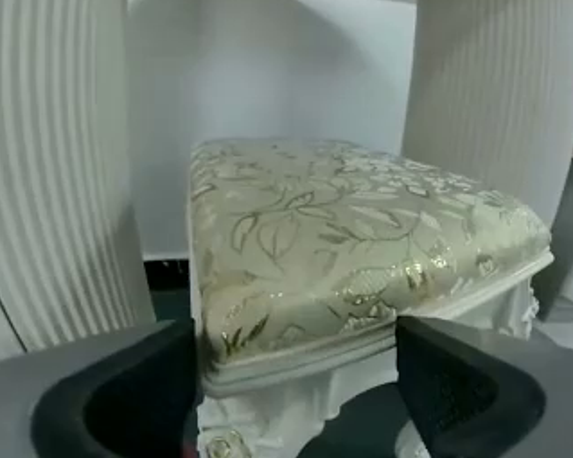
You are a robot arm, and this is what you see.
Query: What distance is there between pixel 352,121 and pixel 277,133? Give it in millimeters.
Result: approximately 202 millimeters
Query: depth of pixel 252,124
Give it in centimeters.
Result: approximately 57.5 centimeters
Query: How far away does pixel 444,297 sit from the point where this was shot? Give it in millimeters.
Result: approximately 105 millimeters
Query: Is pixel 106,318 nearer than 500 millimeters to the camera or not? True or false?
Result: true
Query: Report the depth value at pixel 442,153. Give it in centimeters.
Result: approximately 33.5 centimeters
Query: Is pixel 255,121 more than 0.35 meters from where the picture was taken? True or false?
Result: true
